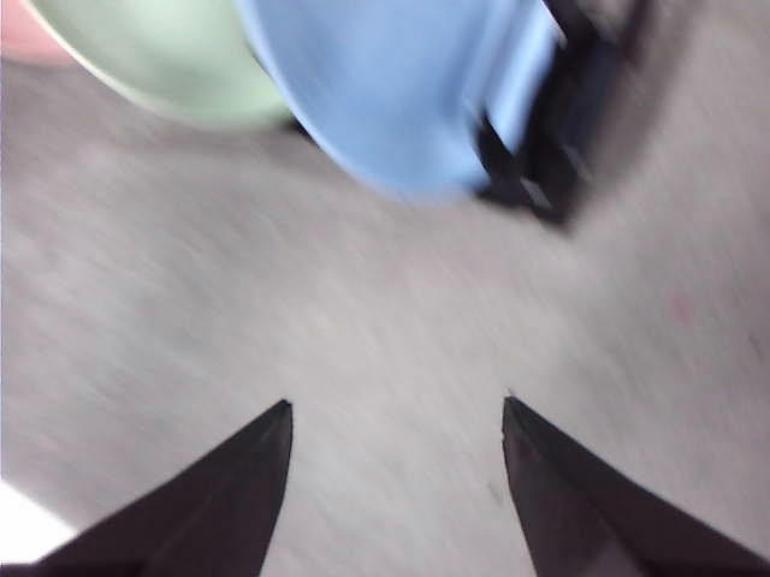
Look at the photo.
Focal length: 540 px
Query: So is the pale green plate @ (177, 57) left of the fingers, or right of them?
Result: That's left.
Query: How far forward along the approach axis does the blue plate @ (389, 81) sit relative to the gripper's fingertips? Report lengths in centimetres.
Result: Close to 18.5cm.
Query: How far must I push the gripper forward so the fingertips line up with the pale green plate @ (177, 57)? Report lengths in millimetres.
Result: Approx. 235mm.
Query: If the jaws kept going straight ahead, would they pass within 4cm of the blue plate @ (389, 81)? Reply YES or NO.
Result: NO.
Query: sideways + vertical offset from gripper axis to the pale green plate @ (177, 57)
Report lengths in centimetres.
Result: The gripper should go 12.5cm left and 8.2cm up.
